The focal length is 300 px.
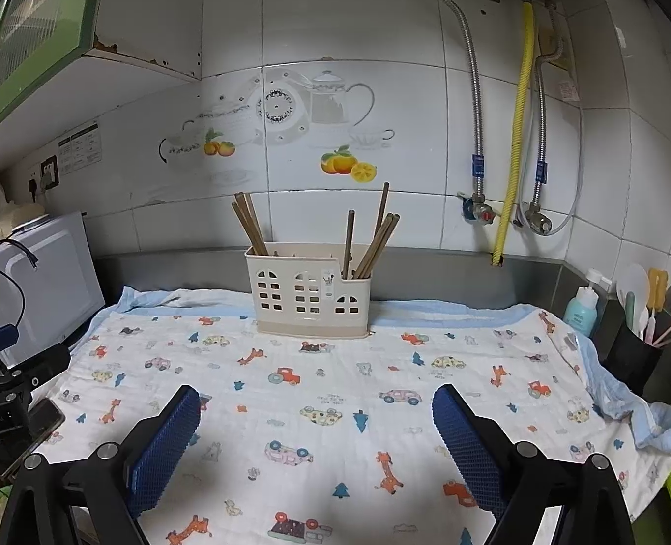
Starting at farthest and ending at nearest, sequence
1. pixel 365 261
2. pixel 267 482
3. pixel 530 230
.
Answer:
pixel 530 230 > pixel 365 261 > pixel 267 482

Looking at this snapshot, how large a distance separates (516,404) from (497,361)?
9.3 cm

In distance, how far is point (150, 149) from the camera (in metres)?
0.513

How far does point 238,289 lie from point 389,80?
1.648ft

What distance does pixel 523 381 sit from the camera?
14.80 inches

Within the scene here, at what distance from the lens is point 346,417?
33.7cm

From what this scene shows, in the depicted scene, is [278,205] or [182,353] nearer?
[182,353]

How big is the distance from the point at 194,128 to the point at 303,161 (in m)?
0.229

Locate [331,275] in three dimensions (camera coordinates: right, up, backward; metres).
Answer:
(-0.006, -0.005, -0.447)

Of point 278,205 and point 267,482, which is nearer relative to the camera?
point 267,482

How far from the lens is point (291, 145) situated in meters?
0.515

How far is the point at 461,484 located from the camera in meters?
0.238

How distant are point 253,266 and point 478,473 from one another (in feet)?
1.415

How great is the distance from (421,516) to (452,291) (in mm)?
444

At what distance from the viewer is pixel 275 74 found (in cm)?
46.1

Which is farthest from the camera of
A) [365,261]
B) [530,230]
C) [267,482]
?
[530,230]

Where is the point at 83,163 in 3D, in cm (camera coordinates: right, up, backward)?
(-60.5, 29.2, -51.5)

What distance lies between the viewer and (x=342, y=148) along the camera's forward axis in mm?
515

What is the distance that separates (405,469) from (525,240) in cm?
52.1

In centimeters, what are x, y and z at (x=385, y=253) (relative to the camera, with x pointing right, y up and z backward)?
(9.4, 3.6, -56.2)

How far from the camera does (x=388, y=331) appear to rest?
511 millimetres

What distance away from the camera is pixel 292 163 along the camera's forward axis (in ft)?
1.732

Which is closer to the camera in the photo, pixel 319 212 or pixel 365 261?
pixel 365 261
